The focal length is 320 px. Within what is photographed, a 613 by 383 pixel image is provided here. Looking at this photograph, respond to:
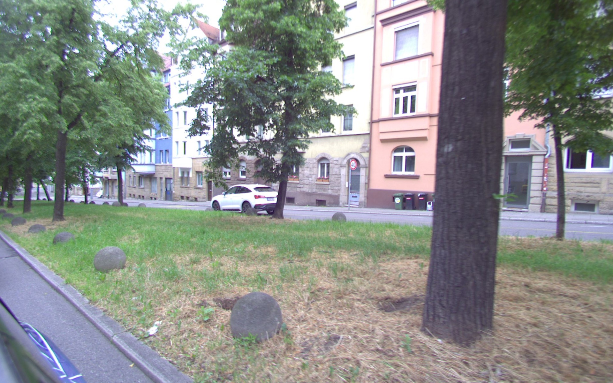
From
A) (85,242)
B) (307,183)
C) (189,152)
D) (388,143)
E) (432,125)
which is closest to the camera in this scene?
(85,242)

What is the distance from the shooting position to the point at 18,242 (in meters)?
8.31

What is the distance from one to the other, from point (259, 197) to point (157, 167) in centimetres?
3042

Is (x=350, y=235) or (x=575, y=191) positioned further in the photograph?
(x=575, y=191)

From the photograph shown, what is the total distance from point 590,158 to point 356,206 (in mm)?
12947

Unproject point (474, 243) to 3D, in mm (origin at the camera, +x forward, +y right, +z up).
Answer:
(5677, 3074, -917)

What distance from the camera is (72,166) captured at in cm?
2553

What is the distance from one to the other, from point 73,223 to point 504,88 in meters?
13.1

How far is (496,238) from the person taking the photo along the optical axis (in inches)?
229

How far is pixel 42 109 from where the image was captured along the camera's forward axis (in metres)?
9.65

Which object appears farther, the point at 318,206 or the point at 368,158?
the point at 318,206

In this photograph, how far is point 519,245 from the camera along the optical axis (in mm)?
5344

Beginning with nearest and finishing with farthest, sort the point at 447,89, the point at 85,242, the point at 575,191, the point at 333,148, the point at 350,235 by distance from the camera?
1. the point at 447,89
2. the point at 350,235
3. the point at 85,242
4. the point at 575,191
5. the point at 333,148

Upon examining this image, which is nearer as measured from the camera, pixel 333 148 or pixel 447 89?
pixel 447 89

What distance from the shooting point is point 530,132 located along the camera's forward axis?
46.9ft

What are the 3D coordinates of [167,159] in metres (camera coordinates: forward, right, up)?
(38.68, -16.27, 3.62)

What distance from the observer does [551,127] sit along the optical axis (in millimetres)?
13877

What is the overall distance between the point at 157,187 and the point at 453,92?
4329cm

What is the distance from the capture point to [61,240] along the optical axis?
788 cm

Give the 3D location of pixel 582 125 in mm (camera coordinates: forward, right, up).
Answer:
(13216, 11644, 2608)

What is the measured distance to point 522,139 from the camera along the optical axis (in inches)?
582

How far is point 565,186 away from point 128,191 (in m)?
50.3

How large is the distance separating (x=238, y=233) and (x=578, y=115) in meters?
14.8
